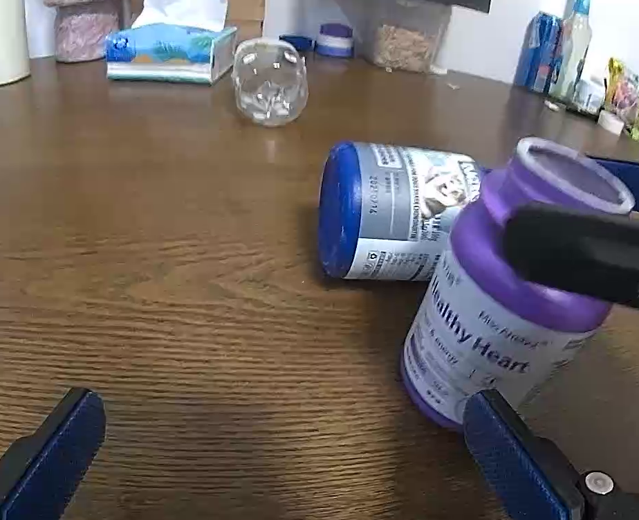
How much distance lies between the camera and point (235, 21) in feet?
1.788

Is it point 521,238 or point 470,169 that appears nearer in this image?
point 521,238

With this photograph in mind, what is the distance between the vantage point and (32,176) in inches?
9.91

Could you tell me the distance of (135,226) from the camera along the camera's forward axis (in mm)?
224

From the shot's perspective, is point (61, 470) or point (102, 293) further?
point (102, 293)

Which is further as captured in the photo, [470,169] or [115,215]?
[115,215]

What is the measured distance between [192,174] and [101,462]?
20.0 cm

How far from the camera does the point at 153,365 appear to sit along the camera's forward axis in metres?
0.159

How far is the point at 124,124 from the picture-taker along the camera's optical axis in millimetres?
330

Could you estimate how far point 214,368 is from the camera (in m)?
0.163

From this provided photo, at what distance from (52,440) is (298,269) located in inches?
6.10

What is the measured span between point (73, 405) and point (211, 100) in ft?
1.181

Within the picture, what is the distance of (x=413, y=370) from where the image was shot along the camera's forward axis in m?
0.155

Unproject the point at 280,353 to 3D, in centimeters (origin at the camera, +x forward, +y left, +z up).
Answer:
(17.4, 1.6, -3.9)

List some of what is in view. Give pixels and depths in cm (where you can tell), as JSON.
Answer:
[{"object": "blue-capped bottle", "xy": [390, 236], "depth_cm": 17.2}, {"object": "clear glass jar", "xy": [270, 92]}, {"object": "tissue box", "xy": [169, 49], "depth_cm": 39.9}]

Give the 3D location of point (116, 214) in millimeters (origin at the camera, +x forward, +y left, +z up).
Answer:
(230, 119, 27)

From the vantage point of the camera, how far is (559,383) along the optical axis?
7.10 inches

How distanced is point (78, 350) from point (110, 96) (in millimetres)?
327
